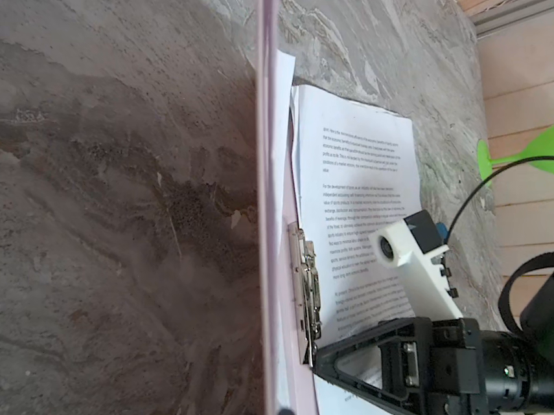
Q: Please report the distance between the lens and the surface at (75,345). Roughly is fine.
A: 20 centimetres
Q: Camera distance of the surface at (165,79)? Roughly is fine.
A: 26 centimetres
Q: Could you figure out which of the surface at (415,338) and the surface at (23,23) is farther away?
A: the surface at (415,338)
